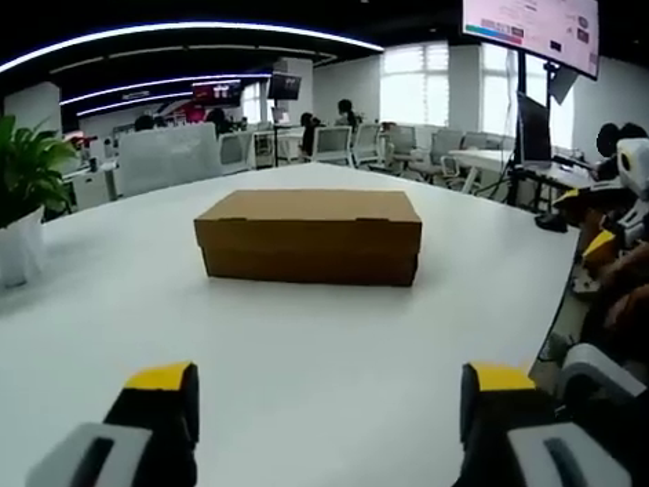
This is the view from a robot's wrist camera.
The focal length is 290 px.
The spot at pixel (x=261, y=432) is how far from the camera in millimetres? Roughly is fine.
188 mm
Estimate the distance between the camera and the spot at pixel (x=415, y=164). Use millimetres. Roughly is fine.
4027 mm
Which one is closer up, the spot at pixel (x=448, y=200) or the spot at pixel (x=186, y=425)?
the spot at pixel (x=186, y=425)
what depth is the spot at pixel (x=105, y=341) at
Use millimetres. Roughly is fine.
259 mm
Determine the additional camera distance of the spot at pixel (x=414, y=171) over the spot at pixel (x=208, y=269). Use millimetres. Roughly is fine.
3586 mm
